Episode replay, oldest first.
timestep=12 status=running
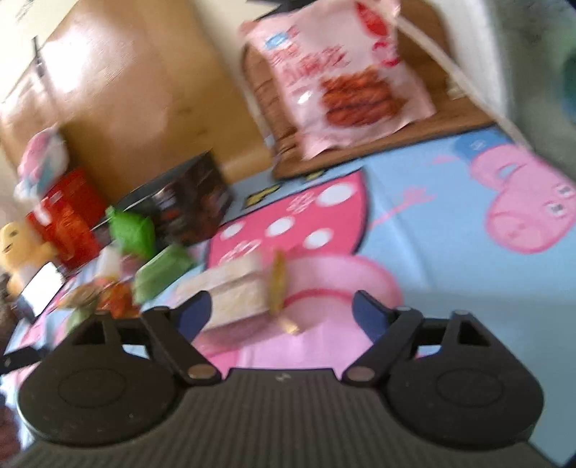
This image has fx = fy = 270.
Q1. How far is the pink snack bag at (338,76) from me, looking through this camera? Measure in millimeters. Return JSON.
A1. {"result_mm": 316}

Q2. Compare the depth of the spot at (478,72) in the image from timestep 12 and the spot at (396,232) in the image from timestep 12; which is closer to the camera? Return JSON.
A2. {"result": "spot at (396,232) in the image from timestep 12"}

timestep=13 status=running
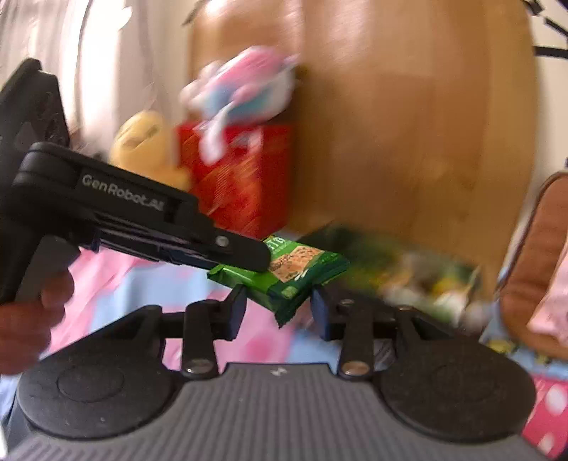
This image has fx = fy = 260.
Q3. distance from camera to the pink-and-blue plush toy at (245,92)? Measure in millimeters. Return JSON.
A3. {"result_mm": 359}

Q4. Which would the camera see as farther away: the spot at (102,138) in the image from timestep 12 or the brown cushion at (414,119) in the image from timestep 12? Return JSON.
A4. {"result": "spot at (102,138) in the image from timestep 12"}

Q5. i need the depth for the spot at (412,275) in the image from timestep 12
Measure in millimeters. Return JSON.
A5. {"result_mm": 142}

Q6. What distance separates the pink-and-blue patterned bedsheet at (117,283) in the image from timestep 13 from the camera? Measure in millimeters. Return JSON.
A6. {"result_mm": 322}

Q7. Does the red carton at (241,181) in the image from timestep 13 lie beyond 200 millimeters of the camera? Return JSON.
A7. {"result": true}

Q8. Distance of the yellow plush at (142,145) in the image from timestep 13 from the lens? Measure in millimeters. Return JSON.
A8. {"result_mm": 399}

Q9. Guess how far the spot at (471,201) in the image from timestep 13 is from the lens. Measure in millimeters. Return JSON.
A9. {"result_mm": 332}

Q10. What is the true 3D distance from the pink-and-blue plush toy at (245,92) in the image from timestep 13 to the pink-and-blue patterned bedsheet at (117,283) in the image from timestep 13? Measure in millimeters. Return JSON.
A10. {"result_mm": 338}

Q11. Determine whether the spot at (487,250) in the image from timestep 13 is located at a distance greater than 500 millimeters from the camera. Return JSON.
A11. {"result": false}

